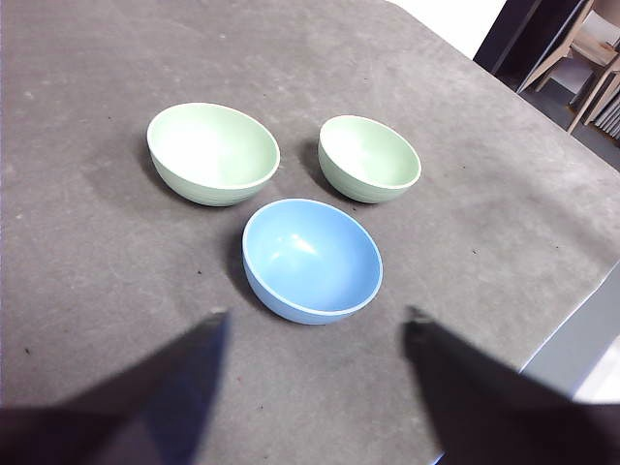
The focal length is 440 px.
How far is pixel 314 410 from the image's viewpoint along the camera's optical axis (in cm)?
37.3

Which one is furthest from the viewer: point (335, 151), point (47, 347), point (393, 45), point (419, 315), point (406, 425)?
point (393, 45)

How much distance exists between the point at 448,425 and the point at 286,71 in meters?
0.720

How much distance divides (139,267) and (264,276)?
0.116 metres

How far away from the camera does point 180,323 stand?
0.388 meters

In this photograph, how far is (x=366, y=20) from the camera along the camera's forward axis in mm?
1011

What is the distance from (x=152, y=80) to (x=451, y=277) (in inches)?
18.73

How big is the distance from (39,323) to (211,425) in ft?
0.523

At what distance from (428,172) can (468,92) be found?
35.2cm

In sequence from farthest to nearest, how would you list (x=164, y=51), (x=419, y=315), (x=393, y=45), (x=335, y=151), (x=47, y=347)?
(x=393, y=45) → (x=164, y=51) → (x=335, y=151) → (x=419, y=315) → (x=47, y=347)

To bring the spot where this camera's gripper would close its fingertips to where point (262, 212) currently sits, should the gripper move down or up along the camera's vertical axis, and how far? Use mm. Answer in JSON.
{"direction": "up", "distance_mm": 47}

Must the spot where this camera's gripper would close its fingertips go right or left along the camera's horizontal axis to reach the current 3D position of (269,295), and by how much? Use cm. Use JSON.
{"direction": "left", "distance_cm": 4.1}

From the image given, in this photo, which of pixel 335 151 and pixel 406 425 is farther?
pixel 335 151

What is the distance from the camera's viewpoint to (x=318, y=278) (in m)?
0.454

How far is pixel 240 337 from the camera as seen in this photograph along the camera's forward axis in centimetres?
39.7

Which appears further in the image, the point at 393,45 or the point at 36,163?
the point at 393,45

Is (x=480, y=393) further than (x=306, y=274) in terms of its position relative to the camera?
No

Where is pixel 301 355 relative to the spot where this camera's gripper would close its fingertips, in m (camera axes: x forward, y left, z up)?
(0.271, 0.014, -0.085)

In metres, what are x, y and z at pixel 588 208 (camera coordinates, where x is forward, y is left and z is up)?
(0.753, -0.461, 0.042)

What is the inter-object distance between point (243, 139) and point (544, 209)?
1.611ft

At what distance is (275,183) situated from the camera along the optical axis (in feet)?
1.811

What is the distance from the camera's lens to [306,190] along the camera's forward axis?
56.1 cm

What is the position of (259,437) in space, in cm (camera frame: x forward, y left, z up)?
(34.5, 4.5, -16.0)

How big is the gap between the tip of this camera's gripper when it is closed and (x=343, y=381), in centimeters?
28.8

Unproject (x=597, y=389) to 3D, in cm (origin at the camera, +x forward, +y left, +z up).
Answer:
(49.5, -31.4, -17.6)

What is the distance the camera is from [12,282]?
365 millimetres

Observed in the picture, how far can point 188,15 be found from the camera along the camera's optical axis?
0.764 m
